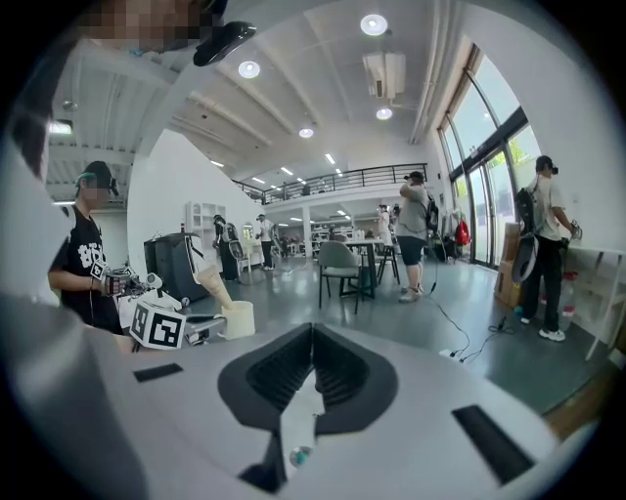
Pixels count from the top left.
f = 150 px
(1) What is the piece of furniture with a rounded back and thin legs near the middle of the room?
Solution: A chair
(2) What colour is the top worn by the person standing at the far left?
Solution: Black with white markings
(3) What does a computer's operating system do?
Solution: It manages the computer's hardware and lets other programs run on it.
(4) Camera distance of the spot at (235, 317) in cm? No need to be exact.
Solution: 32
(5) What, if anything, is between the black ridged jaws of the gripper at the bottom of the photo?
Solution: A pale, whitish object
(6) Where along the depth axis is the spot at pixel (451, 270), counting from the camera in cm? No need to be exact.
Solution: 273
